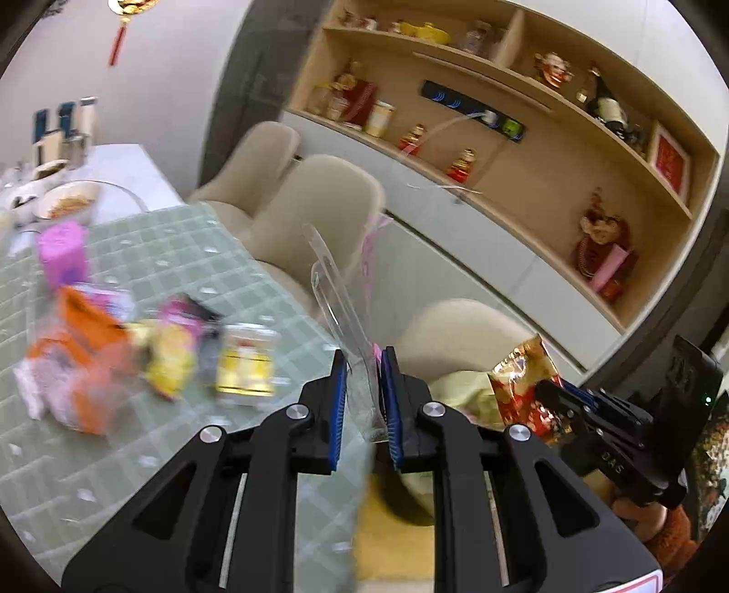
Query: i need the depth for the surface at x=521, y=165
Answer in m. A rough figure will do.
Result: 0.89 metres
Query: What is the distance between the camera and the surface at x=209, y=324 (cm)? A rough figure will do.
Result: 32 centimetres
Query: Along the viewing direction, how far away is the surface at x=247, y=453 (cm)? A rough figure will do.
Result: 6 centimetres
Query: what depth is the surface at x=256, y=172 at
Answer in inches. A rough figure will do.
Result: 43 inches
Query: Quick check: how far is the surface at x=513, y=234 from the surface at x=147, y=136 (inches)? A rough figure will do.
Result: 83 inches
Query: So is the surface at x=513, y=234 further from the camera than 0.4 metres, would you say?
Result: Yes
